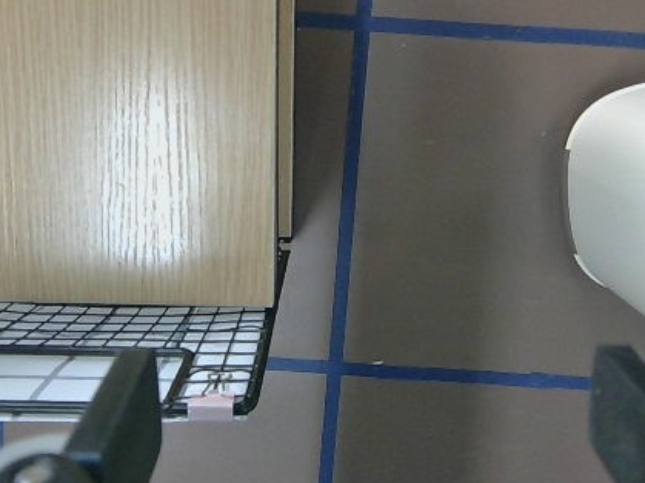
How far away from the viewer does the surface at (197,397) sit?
Roughly 0.322 m from the viewpoint.
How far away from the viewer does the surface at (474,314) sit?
Roughly 0.493 m from the viewpoint.
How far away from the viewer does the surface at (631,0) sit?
Roughly 0.454 m from the viewpoint.
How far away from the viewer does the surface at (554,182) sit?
Roughly 0.474 m from the viewpoint.
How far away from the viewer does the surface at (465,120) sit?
Roughly 0.467 m from the viewpoint.
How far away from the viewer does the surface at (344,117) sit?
Roughly 0.464 m from the viewpoint.
